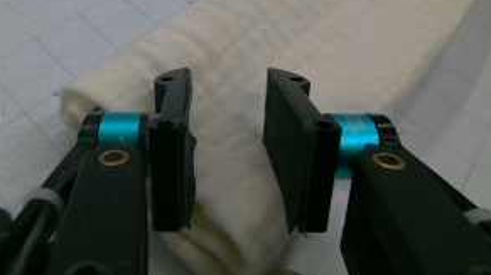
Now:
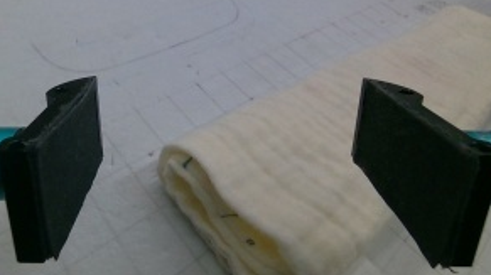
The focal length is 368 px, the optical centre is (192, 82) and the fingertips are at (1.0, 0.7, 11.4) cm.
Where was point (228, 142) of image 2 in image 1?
[144, 74]
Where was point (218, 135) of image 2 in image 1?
[132, 66]
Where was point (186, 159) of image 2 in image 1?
[92, 103]
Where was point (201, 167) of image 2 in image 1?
[108, 112]
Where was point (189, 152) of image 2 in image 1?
[92, 96]
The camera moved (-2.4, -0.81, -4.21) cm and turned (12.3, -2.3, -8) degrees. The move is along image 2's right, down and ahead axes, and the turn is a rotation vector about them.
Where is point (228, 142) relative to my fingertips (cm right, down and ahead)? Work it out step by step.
Match in image 1: (144, 74)
Lens distortion: small
Without the rotation = (144, 74) rotated by (-12.3, 2.3, 8) degrees = (154, 148)
Disparity in x = 154 - 228 = -74 px
Pixels from centre = 154 - 192 = -38 px
Depth = (focal length × move right - pixels from centre × move ahead) / disparity = (368 × (-2.4) - (-38) × (-4.21)) / (-74) = (-883.2 - 159.98) / (-74) = -1043.18 / (-74) = 14.1 cm
Right of the camera = (x - centre x) × depth / focal length = (228 - 192) × 14.1 / 368 = 1.4 cm
Down from the camera = (y - centre y) × depth / focal length = (142 - 82) × 14.1 / 368 = 2.3 cm
Offset = (right, down, depth) - fingertips = (1.4, 2.3, 14.1) - (1.0, 0.7, 11.4) = (0.4, 1.6, 2.7) cm
Between the fingers? no
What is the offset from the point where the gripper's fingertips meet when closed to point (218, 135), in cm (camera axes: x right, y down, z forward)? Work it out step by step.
Match in image 1: (132, 66)
Lens distortion: small
Without the rotation = (132, 66) rotated by (-12.3, 2.3, 8) degrees = (144, 138)
Disparity in x = 144 - 218 = -74 px
Pixels from centre = 144 - 192 = -48 px
Depth = (focal length × move right - pixels from centre × move ahead) / disparity = (368 × (-2.4) - (-48) × (-4.21)) / (-74) = (-883.2 - 202.08) / (-74) = -1085.28 / (-74) = 14.7 cm
Right of the camera = (x - centre x) × depth / focal length = (218 - 192) × 14.7 / 368 = 1.0 cm
Down from the camera = (y - centre y) × depth / focal length = (135 - 82) × 14.7 / 368 = 2.1 cm
Offset = (right, down, depth) - fingertips = (1.0, 2.1, 14.7) - (1.0, 0.7, 11.4) = (0.0, 1.4, 3.3) cm
Between the fingers? no
